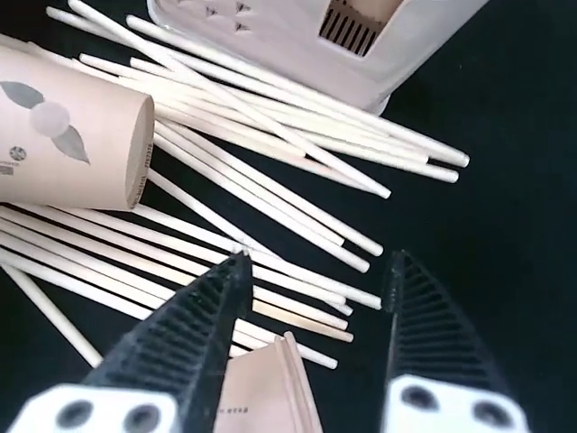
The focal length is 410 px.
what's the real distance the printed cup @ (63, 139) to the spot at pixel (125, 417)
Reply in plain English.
Around 11.0 centimeters.

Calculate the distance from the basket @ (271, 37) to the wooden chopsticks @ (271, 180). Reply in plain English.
About 7.1 centimeters, straight-line.

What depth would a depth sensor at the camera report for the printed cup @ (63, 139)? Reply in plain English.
Depth: 14.8 centimeters.

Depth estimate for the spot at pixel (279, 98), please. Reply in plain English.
Roughly 22.3 centimeters.

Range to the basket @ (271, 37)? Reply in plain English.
Estimated at 19.5 centimeters.

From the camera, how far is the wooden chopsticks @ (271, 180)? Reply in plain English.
Maybe 22.1 centimeters.

